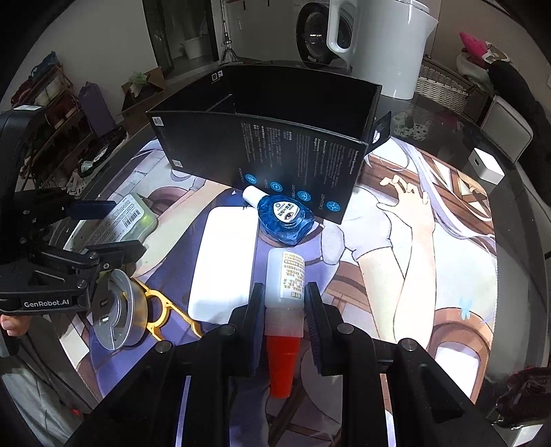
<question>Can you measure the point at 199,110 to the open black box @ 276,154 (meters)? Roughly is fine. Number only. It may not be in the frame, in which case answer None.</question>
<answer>0.13</answer>
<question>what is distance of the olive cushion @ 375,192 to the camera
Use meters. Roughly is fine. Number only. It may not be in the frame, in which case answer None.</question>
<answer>None</answer>
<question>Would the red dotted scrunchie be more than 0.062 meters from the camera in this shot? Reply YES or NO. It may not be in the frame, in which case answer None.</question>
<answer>None</answer>
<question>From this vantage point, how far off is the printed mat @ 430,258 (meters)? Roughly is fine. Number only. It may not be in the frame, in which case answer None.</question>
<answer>0.14</answer>
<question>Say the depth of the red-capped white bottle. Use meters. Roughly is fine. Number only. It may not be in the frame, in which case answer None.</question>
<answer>0.11</answer>
